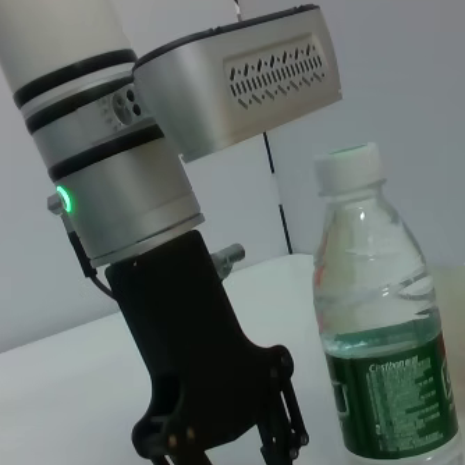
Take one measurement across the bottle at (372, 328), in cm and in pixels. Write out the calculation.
Physical span ≈ 5.8 cm
Endpoints: (322, 339), (438, 315)
Apparent span = √((438 − 322)² + (339 − 315)²) = 118 px
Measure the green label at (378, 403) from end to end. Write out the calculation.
Physical span ≈ 5.7 cm
Endpoints: (338, 411), (450, 390)
Apparent span = √((450 − 338)² + (411 − 390)²) = 114 px
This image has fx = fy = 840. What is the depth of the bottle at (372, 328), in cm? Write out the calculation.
Distance = focal length × physical span ÷ apparent span = 840 × 5.8 ÷ 118 = 41.3 cm
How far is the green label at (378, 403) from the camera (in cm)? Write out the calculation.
Distance = focal length × physical span ÷ apparent span = 840 × 5.7 ÷ 114 = 42.0 cm
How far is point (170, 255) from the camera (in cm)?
36.4
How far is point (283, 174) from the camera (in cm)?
103.6
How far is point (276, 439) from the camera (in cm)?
41.2
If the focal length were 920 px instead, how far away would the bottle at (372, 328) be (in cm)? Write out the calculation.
Distance = focal length × physical span ÷ apparent span = 920 × 5.8 ÷ 118 = 45.2 cm
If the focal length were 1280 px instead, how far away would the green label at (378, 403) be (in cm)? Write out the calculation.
Distance = focal length × physical span ÷ apparent span = 1280 × 5.7 ÷ 114 = 64.0 cm
